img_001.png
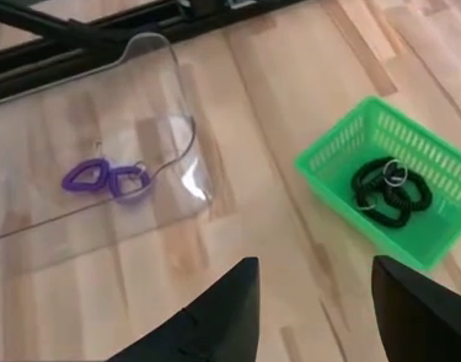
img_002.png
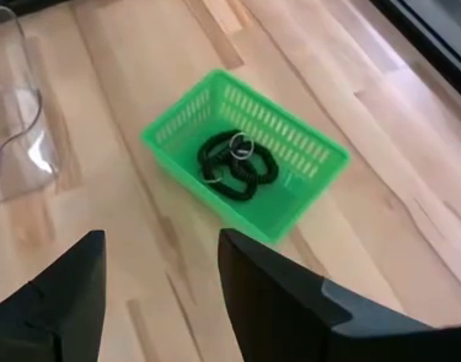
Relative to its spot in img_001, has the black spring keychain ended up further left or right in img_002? left
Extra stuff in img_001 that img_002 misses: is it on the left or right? left
